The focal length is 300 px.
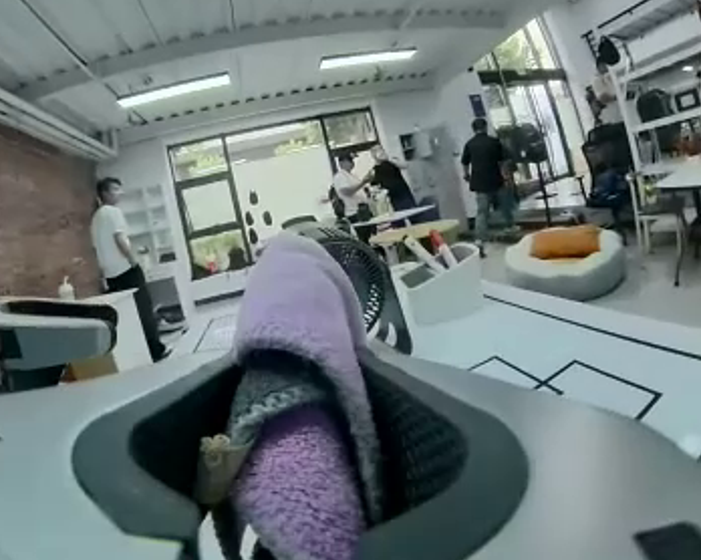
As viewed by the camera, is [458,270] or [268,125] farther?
[268,125]

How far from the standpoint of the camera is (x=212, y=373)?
0.087 metres

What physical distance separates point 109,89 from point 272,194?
105.57 inches

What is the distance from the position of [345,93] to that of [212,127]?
217.7 cm

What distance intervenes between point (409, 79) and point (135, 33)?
419.0 centimetres

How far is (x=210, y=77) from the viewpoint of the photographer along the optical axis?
7.506ft

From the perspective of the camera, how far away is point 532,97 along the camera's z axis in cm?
514.5

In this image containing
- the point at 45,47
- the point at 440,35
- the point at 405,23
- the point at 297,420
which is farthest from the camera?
the point at 440,35

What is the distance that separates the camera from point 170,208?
12.413ft

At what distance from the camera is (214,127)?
3797 millimetres

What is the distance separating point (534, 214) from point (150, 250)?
5438 millimetres

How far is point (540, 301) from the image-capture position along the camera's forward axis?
0.438 metres

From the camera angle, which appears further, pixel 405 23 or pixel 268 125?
pixel 268 125

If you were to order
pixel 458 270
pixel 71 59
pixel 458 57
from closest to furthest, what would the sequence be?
pixel 458 270
pixel 71 59
pixel 458 57

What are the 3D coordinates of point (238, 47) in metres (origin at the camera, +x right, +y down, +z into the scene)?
(-0.995, -2.110, 2.112)

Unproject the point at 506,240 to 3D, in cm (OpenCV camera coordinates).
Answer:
(211.7, -45.2, 397.5)

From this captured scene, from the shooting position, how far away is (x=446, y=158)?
4.465 metres

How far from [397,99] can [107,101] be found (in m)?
4.294

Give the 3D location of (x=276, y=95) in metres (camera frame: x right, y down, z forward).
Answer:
(-1.069, -2.757, 3.902)

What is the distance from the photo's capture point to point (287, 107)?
4010mm

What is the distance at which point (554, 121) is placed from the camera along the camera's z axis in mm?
5416

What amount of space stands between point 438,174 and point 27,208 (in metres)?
5.347

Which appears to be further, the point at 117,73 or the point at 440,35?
the point at 440,35
